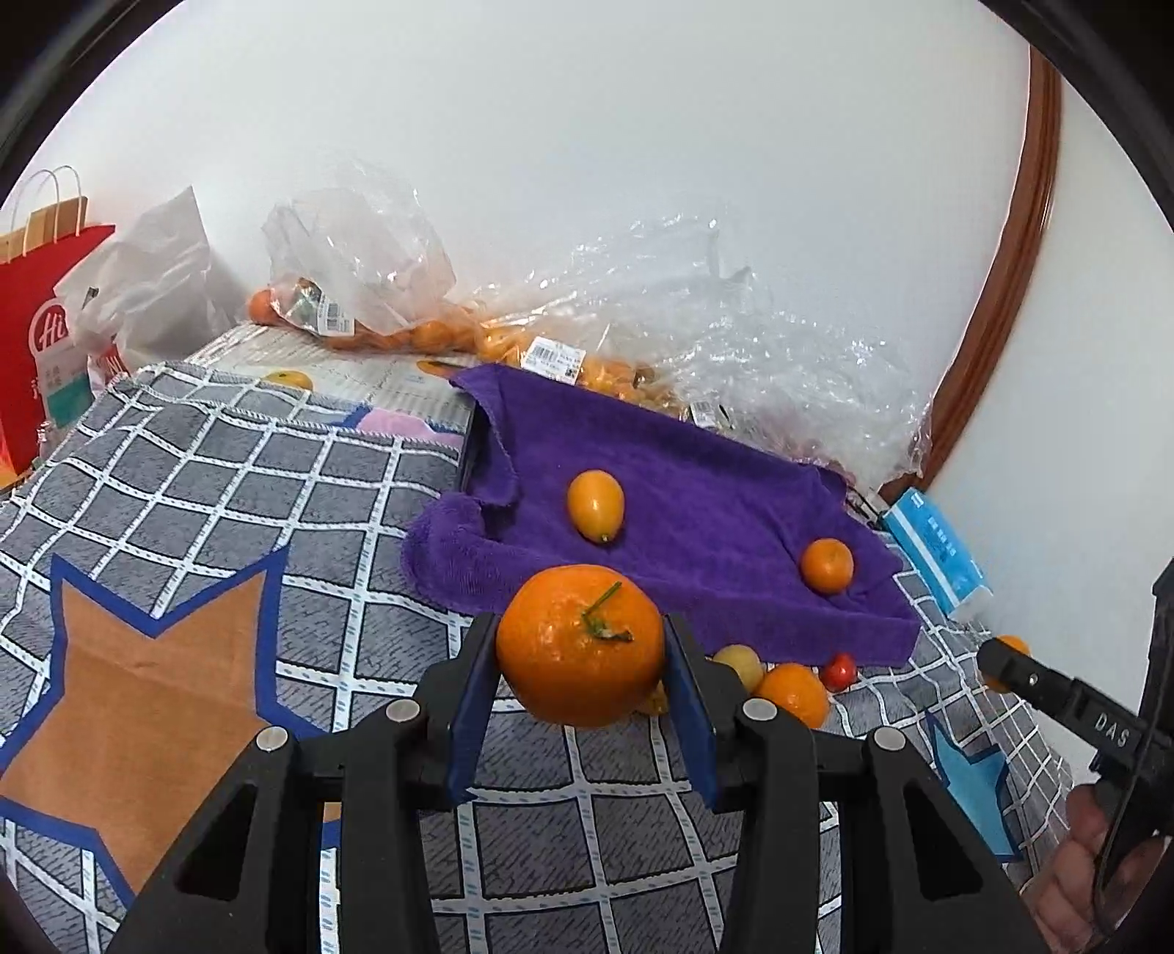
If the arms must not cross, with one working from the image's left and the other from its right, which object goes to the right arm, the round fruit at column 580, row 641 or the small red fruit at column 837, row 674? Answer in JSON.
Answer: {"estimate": "the small red fruit"}
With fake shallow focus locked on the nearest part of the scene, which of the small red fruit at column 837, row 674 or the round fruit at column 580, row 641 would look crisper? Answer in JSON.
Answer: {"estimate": "the round fruit"}
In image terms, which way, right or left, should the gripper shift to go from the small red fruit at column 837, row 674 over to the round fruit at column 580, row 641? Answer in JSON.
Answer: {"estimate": "left"}
